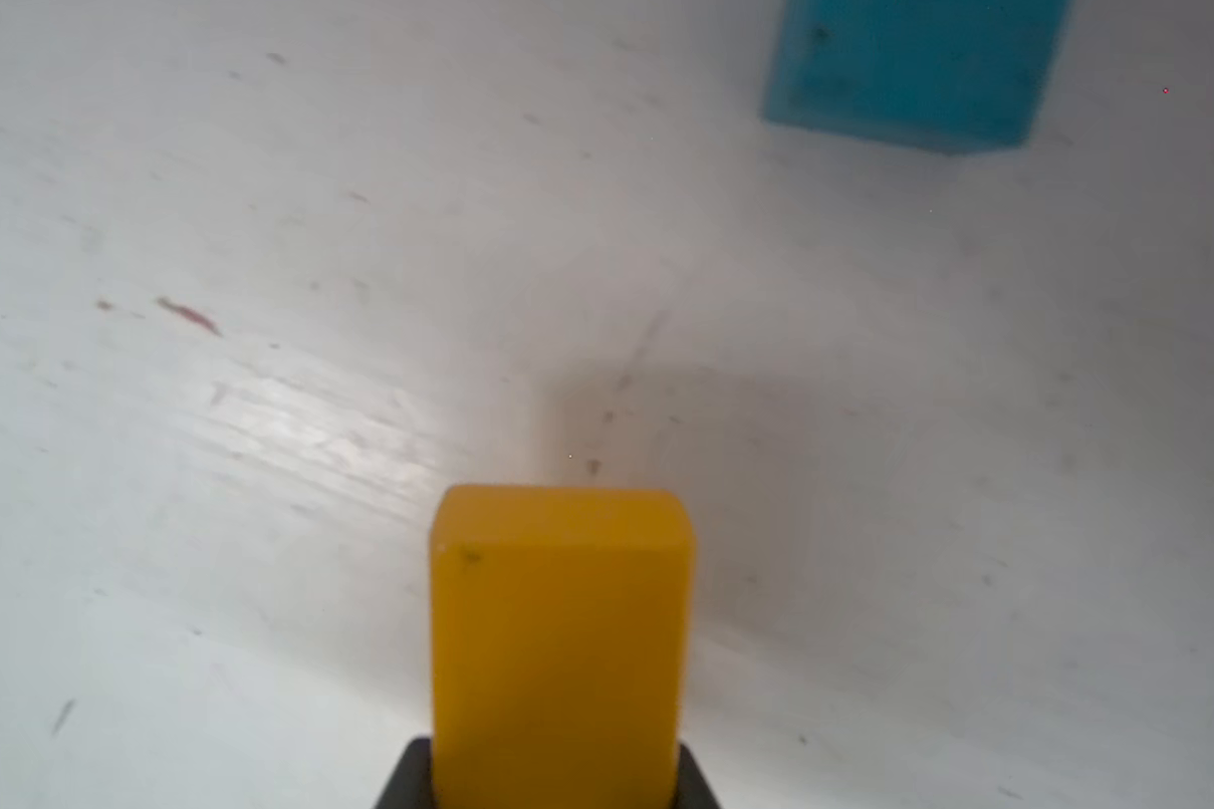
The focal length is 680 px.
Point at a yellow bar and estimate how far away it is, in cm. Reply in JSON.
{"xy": [561, 571], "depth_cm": 7.3}
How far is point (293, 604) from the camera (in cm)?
11.5
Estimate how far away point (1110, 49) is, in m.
0.089
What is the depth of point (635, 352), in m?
0.101
